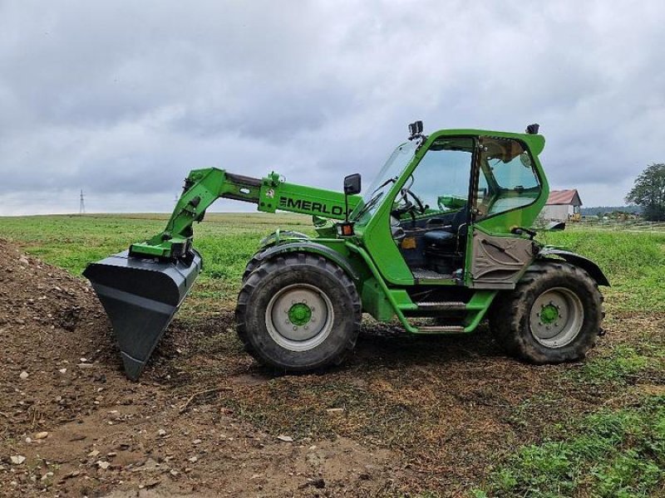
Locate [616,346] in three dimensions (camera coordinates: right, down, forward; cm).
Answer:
(335, 115, 662)

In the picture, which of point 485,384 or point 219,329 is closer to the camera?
point 485,384

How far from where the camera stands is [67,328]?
5.89 meters

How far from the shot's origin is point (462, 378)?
5461 mm

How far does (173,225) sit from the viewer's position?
21.3 ft

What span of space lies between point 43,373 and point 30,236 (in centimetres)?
2190

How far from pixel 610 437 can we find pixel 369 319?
4.35 metres

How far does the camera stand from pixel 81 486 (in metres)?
3.37

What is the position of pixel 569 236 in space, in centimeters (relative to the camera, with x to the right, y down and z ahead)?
(920, -47, 2177)

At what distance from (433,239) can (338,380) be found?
193cm

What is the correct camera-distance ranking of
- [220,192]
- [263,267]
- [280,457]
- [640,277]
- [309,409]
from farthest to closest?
[640,277] > [220,192] > [263,267] > [309,409] > [280,457]

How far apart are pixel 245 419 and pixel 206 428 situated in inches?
13.1

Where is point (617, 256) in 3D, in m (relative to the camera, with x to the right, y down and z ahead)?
(7.54, 0.19, 14.88)

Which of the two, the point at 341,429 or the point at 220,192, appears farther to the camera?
the point at 220,192

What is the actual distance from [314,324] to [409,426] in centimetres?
160

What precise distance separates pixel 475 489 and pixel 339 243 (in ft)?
9.99

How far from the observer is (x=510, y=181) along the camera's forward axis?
6199mm

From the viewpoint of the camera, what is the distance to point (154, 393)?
4887 millimetres

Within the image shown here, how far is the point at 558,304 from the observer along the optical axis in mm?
6219

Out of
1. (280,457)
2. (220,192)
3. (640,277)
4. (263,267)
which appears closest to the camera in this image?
(280,457)

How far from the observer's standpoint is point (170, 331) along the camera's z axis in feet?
22.6

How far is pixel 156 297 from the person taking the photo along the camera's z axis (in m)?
5.20
